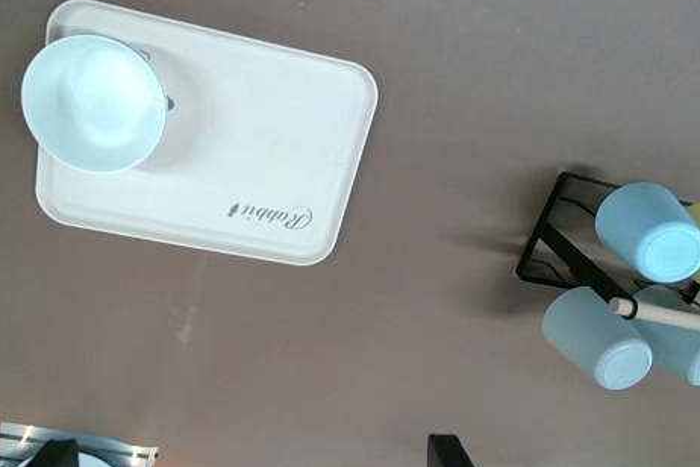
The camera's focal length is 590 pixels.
[INFO] the light blue cup at (644,225) est. width (centimeters): 9.4
[INFO] distance camera to the light blue cup at (644,225) (centimeters): 49.4
